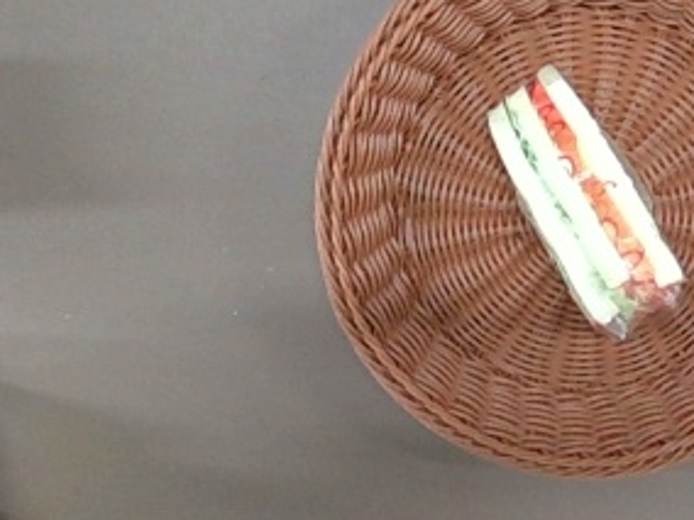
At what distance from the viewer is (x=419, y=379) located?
538 mm

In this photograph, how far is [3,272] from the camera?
0.627m

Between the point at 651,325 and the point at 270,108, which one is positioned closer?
the point at 651,325

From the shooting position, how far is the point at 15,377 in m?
0.638

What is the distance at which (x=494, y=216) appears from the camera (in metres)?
0.544

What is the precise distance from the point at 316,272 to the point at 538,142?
0.546 ft

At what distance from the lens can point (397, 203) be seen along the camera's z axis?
556mm

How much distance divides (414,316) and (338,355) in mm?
63

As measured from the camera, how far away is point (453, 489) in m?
0.592

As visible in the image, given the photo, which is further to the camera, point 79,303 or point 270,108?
point 79,303

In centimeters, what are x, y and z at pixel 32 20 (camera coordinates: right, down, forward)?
(-17.2, -13.2, 59.6)

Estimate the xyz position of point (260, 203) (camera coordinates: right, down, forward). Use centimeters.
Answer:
(-4.9, -3.2, 58.7)

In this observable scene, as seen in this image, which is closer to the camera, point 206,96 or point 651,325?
point 651,325

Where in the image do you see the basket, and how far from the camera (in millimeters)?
(409,301), 558 millimeters

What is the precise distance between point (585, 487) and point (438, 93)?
256mm

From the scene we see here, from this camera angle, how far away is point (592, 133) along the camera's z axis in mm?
469

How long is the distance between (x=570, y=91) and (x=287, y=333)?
0.747 feet

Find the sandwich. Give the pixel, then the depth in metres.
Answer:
[585,201], 0.452 metres

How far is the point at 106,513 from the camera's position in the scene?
2.111 feet
